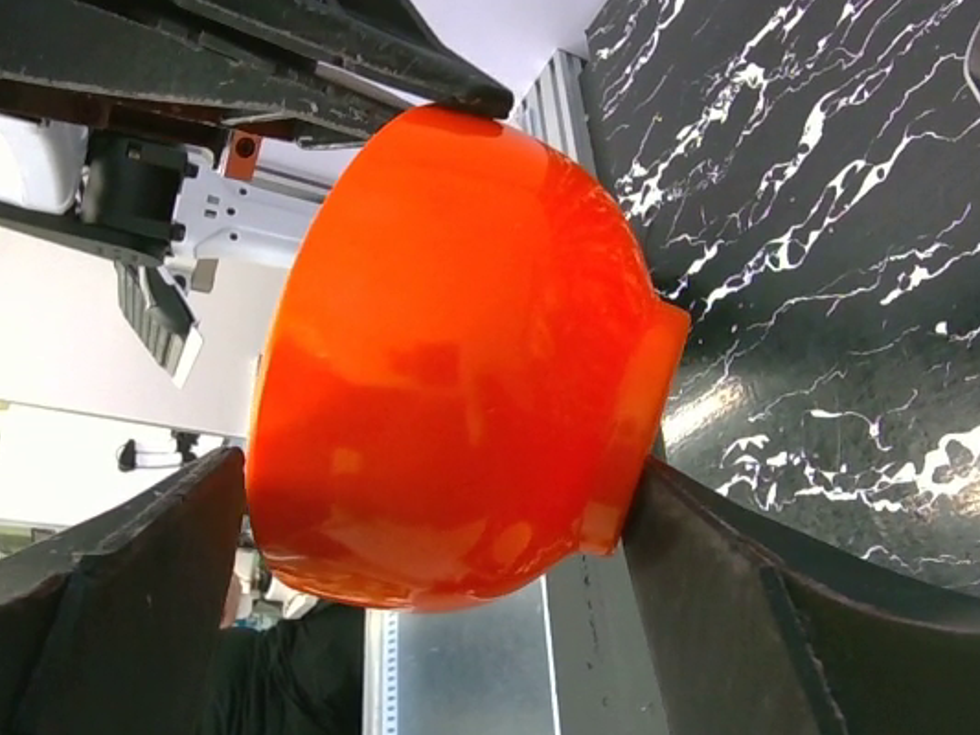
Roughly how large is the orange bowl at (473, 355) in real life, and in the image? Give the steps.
Physical size ≈ 8.9 cm
Edges: (394, 606), (537, 141)
Size in the image = √((537 − 394)² + (606 − 141)²) = 486 px
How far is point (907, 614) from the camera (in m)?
0.06
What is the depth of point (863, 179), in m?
0.40
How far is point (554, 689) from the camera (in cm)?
55.7
